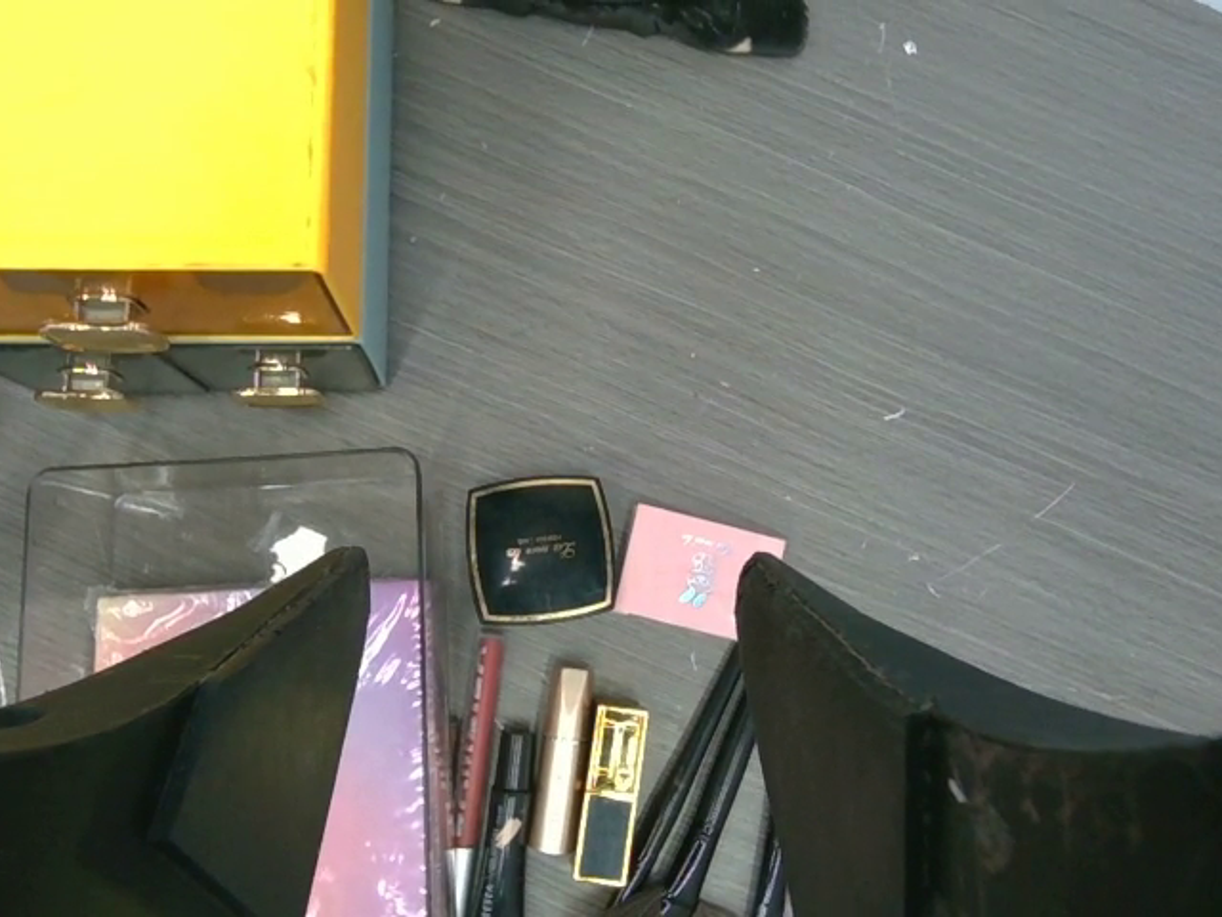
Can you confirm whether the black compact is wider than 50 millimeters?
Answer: yes
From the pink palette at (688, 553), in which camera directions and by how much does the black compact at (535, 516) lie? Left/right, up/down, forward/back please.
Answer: 71 millimeters left, 18 millimeters up and 10 millimeters back
